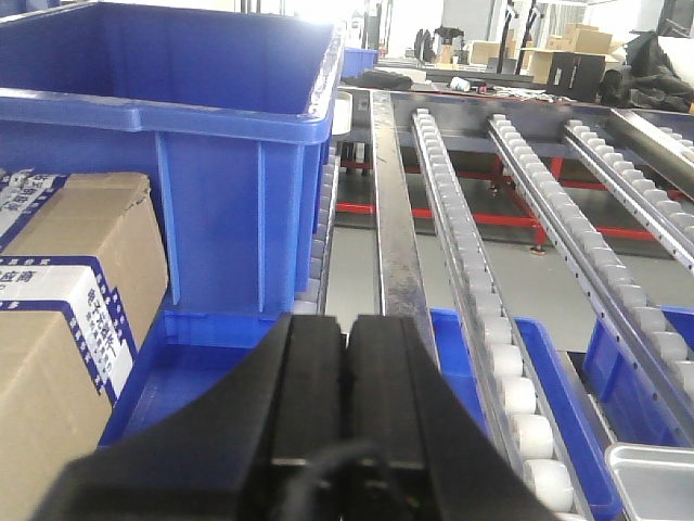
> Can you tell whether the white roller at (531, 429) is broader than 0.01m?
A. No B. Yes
B
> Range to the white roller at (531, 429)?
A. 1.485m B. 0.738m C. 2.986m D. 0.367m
D
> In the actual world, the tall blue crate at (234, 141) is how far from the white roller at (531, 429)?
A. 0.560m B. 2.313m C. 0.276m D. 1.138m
C
